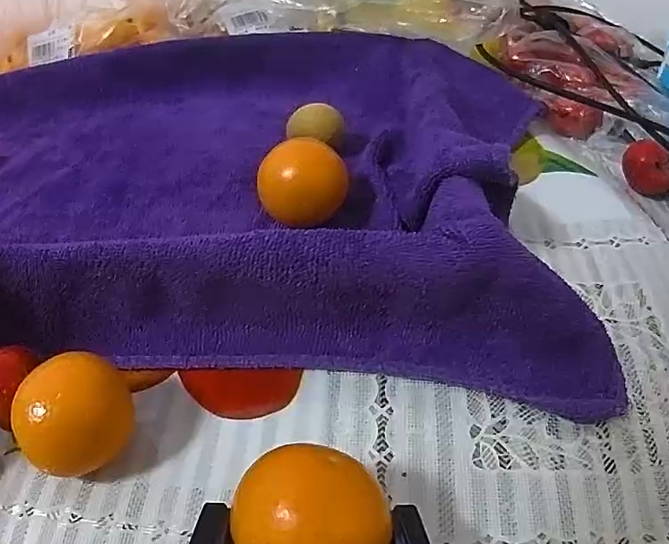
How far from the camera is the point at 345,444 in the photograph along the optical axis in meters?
0.14

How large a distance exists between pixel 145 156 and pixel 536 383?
0.20m

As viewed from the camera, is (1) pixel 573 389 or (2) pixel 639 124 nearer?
(1) pixel 573 389

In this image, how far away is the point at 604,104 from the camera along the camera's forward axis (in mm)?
248

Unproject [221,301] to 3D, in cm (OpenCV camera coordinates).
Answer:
(-3.0, 0.8, 14.6)

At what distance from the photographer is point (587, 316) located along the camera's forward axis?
0.14 m

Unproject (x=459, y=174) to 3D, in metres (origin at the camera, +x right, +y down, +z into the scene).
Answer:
(0.039, -0.031, 0.167)

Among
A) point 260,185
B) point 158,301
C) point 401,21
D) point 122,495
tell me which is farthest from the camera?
point 401,21

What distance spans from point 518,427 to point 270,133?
0.595 ft

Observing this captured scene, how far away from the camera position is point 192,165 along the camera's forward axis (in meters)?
0.24

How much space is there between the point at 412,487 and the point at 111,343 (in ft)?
0.32

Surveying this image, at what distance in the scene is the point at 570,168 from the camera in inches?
9.53

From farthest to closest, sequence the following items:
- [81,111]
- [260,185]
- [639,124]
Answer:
1. [81,111]
2. [639,124]
3. [260,185]

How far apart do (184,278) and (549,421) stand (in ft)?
0.35

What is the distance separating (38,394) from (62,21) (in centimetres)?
34.6

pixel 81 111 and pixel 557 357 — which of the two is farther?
pixel 81 111

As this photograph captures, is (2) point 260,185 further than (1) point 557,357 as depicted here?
Yes

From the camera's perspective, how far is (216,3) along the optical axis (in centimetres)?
31.0

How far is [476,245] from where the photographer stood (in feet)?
0.45

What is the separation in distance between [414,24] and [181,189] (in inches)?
6.01

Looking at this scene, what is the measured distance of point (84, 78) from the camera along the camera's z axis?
304 mm

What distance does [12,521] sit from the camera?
0.387 ft

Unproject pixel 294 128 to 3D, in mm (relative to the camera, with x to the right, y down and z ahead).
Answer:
(-17, -64, 237)
